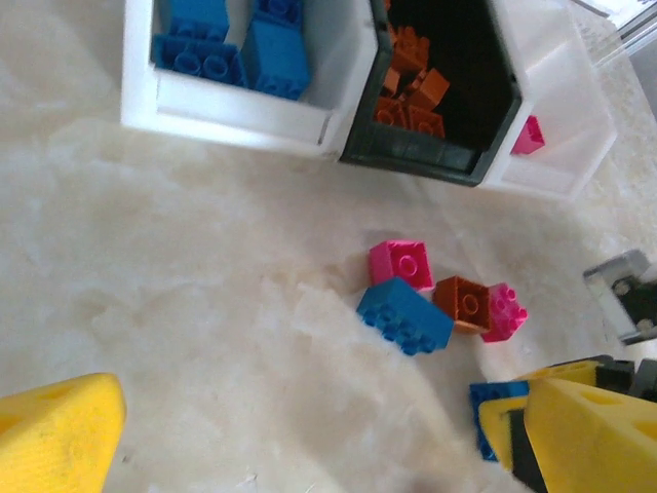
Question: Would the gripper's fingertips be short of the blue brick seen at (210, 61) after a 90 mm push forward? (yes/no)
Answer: Yes.

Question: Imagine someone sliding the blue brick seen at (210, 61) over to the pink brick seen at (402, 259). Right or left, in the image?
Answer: Right.

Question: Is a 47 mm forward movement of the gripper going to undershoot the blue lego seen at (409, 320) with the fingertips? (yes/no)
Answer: Yes.

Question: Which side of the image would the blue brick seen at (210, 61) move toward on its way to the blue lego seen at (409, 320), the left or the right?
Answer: Right.

